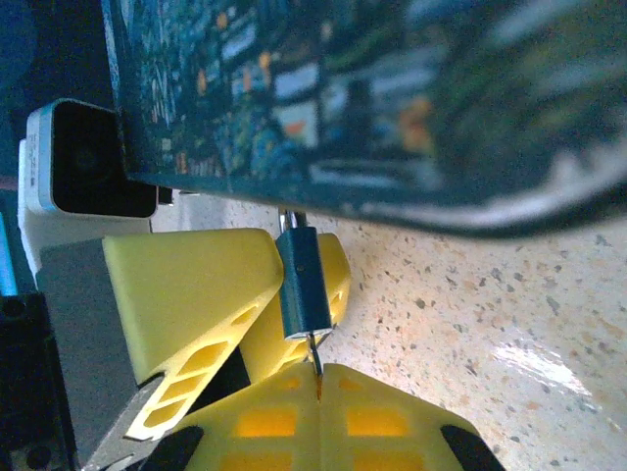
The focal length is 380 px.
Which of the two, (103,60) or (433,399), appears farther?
(103,60)

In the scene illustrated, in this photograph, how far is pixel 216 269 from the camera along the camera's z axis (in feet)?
0.295

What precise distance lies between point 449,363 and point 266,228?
134mm

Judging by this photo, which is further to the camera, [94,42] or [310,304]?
[94,42]

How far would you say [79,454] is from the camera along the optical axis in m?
0.094

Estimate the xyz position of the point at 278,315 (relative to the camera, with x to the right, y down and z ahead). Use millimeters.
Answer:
(-12, 26, 131)

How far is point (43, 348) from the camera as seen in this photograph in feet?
0.392

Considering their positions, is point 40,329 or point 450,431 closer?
point 450,431

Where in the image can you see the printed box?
(323, 98)

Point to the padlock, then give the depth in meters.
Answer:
[307,284], 0.095 meters

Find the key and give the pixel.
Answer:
[315, 365]

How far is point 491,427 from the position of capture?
106mm

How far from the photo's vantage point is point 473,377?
4.31 inches

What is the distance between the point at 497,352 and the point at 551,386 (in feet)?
0.048

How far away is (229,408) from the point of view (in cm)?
6.9

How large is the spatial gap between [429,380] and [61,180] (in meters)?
0.154

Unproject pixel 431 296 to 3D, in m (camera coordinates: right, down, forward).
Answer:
(0.036, 0.018, 0.120)

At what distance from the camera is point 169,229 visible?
0.484 metres

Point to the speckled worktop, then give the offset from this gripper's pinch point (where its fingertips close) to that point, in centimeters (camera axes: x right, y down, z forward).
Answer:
(490, 294), offset (4.5, -2.0, 0.8)

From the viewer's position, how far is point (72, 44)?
58.4 centimetres
